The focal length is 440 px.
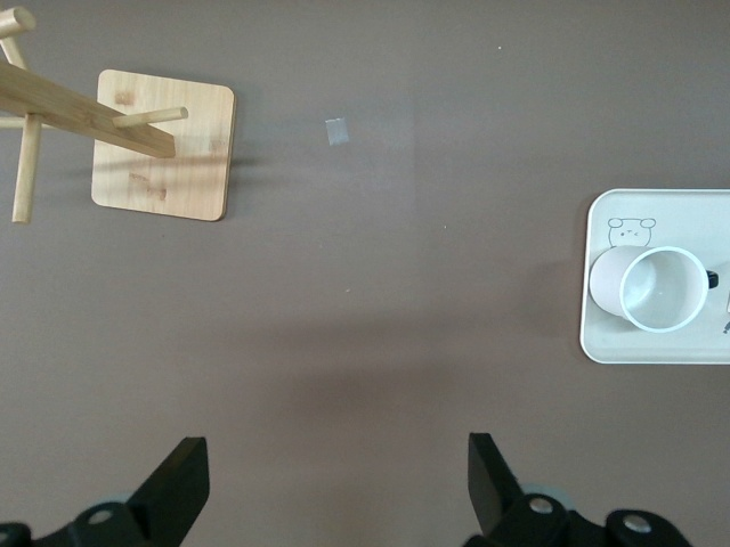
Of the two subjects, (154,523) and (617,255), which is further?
(617,255)

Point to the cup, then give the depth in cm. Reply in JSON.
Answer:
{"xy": [660, 288], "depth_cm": 55.1}

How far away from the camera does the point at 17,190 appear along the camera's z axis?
0.996 ft

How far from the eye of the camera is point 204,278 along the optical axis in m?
0.556

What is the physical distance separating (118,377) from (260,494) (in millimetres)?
243

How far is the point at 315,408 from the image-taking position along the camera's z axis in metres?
0.576

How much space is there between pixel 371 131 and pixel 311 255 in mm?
167

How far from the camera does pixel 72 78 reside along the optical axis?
526 millimetres

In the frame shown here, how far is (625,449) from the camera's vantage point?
582 mm

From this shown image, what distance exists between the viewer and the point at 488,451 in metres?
0.133

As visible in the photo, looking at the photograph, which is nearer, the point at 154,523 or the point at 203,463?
the point at 154,523

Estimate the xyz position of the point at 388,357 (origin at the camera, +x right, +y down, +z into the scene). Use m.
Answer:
(0.025, 0.101, 0.567)

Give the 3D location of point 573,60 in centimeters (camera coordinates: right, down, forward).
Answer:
(24.4, -26.0, 52.2)

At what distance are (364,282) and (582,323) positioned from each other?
0.923 ft

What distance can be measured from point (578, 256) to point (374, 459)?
37.2cm

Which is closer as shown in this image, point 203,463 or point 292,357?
point 203,463

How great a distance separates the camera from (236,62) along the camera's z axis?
20.60 inches

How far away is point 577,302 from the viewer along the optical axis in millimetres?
559
